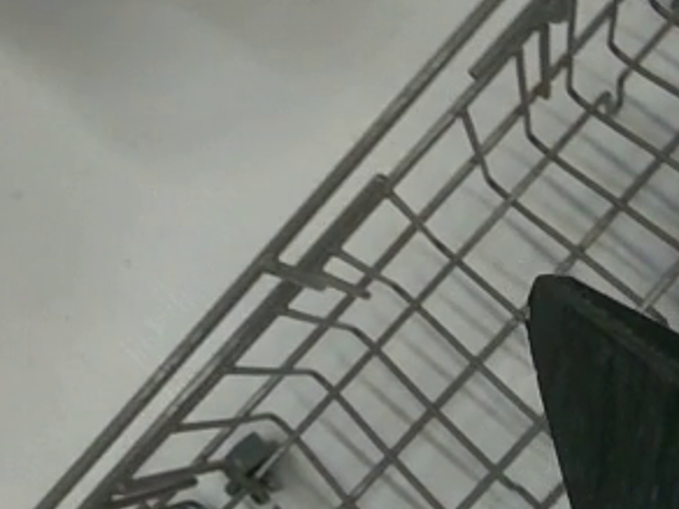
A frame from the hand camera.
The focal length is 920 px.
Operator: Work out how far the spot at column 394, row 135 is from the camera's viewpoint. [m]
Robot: 0.492 metres
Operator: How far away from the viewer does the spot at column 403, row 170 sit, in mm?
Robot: 309 millimetres
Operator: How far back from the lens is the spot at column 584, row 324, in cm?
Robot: 12.9 centimetres
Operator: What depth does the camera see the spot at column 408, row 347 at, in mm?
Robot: 471 millimetres
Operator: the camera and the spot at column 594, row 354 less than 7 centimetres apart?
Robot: No
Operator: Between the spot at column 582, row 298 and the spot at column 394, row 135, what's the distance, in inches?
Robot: 14.4 inches
